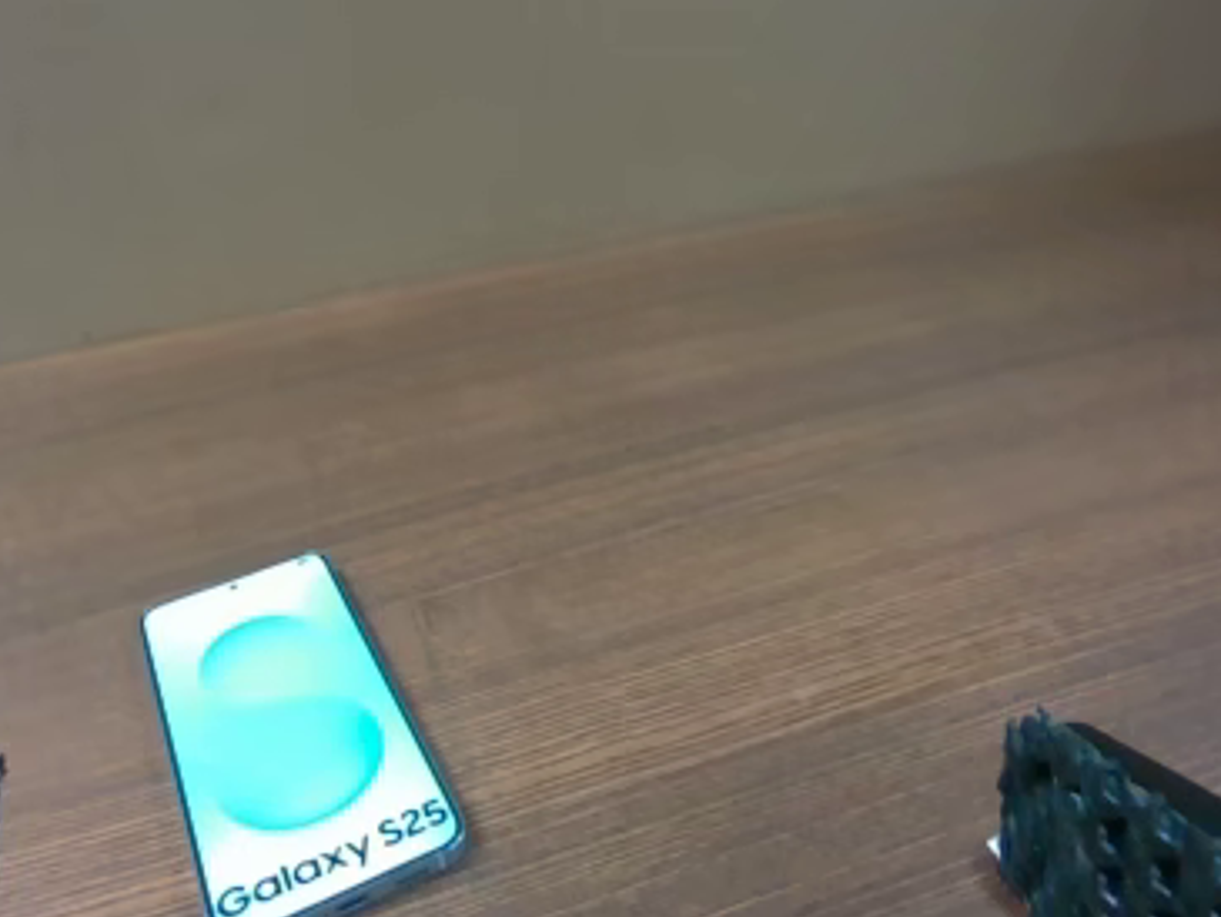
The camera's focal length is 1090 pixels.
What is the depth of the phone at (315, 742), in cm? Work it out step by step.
Actual span: about 6.9 cm
Endpoints: (179, 789), (407, 711)
Apparent span = sqrt((407 - 179)^2 + (789 - 711)^2) = 241 px
Depth = focal length * actual span / apparent span = 1090 * 6.9 / 241 = 31.2 cm
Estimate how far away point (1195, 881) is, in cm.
7.3
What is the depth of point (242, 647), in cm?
36.3
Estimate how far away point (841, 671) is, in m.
0.343
